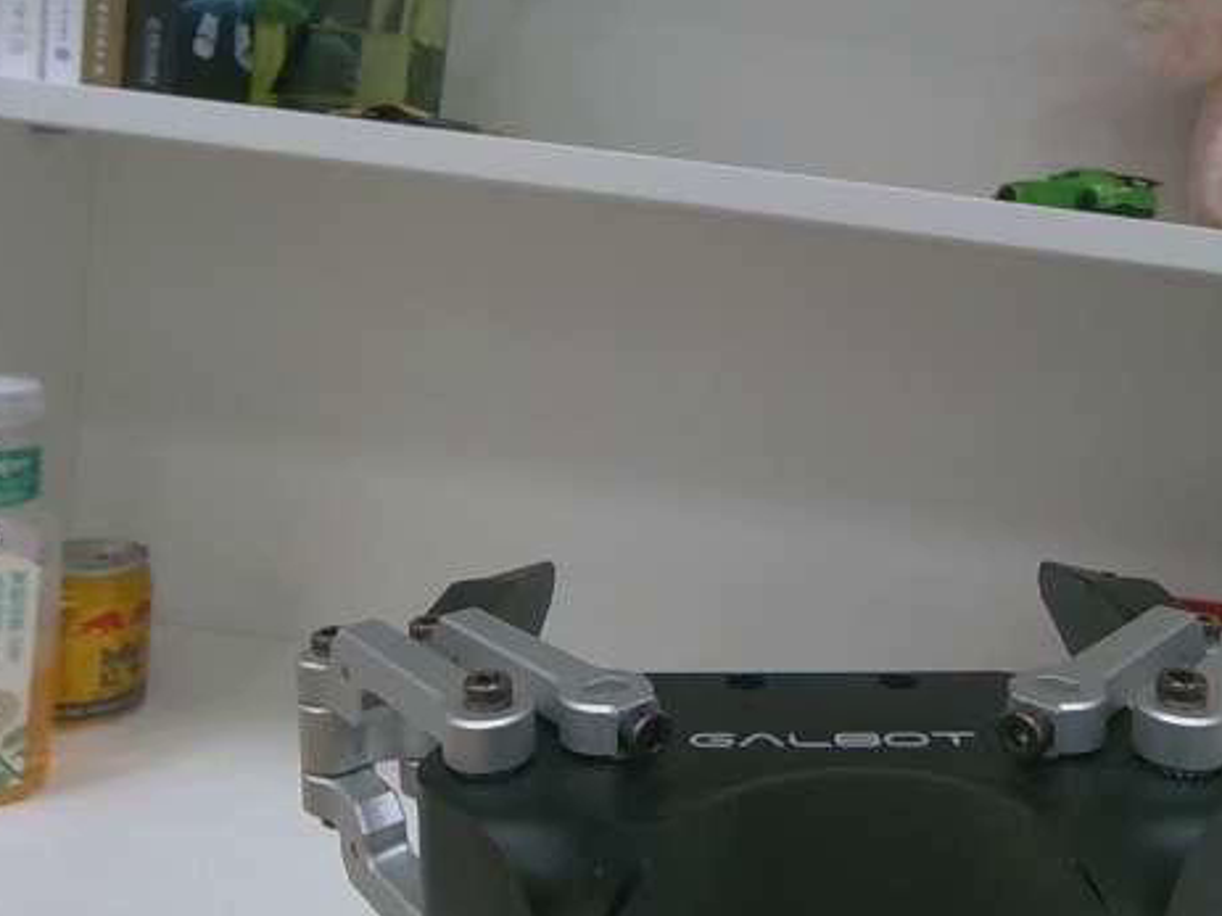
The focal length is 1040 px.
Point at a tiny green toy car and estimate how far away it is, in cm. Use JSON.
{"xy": [1078, 188], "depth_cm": 49.0}
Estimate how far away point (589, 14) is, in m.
0.669
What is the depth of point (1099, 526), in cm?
69.8
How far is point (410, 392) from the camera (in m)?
0.699
